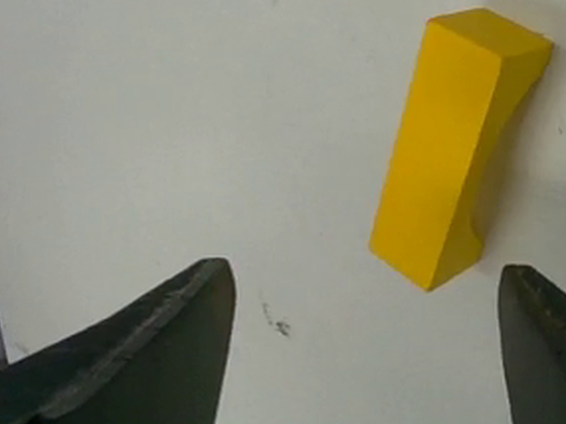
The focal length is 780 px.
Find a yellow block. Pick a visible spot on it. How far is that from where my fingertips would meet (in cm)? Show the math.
Where the fingertips would meet: at (365, 277), depth: about 14.9 cm
Yellow block: at (477, 66), depth: about 19.4 cm
Forward = object depth - fingertip depth = 19.4 - 14.9 = 4.5 cm
Right of the fingertips: about 2.7 cm
Down from the fingertips: about -4.8 cm
Distance = sqrt(forward^2 + right^2 + down^2) = sqrt(4.5^2 + 2.7^2 + (-4.8)^2) = 7.1 cm
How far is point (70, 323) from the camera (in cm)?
45.1
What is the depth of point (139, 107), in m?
0.338
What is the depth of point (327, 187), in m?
0.278
